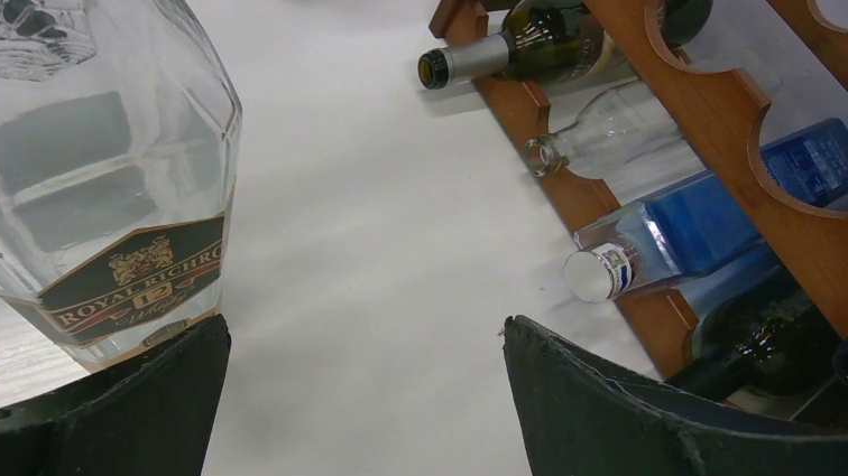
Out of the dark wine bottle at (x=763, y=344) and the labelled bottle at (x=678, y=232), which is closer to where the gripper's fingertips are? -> labelled bottle
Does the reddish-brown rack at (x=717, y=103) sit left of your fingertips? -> No.
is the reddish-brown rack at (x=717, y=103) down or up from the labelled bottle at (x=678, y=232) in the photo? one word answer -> up
